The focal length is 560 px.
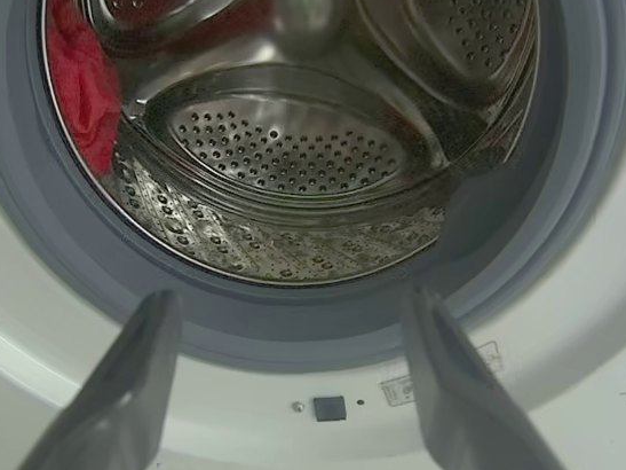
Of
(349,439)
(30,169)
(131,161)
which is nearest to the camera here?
(30,169)

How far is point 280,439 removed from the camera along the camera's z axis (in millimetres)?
416

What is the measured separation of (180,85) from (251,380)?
40.9 centimetres

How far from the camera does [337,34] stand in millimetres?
640

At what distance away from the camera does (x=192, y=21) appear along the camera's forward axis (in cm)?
63.2

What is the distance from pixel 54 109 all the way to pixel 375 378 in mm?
287

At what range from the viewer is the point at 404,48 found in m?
0.634

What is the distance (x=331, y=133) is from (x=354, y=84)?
0.219 feet

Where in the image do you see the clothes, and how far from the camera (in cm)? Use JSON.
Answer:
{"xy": [81, 84], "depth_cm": 41.2}

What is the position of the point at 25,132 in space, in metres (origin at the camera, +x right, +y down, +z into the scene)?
(-0.167, -0.059, 0.327)

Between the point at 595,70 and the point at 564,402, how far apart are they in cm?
21.0

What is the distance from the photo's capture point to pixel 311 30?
2.095ft

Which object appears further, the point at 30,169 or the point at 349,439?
the point at 349,439

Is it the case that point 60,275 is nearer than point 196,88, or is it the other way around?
point 60,275

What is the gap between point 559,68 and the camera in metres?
0.285

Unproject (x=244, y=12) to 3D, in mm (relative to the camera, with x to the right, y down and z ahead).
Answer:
(-75, -239, 625)

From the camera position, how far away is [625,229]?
32.1cm

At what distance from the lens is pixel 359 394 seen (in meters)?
0.397
